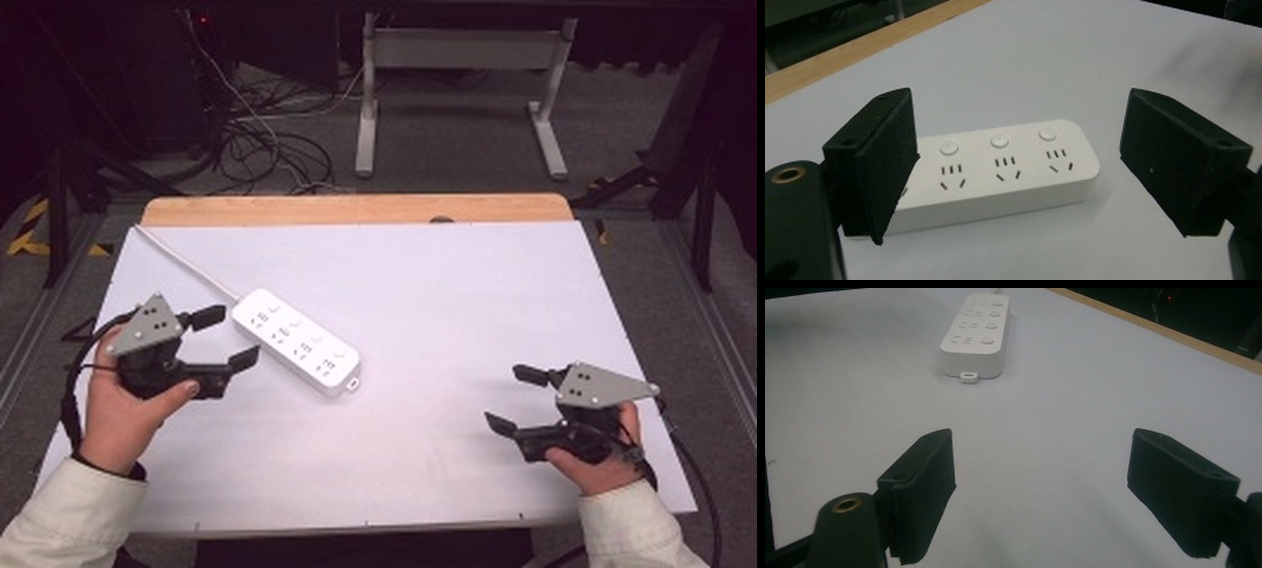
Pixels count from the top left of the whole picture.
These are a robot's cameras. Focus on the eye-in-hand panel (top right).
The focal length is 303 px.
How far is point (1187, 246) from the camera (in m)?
0.220
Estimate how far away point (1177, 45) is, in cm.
43.9
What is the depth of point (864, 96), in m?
0.355
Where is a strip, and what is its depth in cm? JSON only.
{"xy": [995, 172], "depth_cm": 23.4}
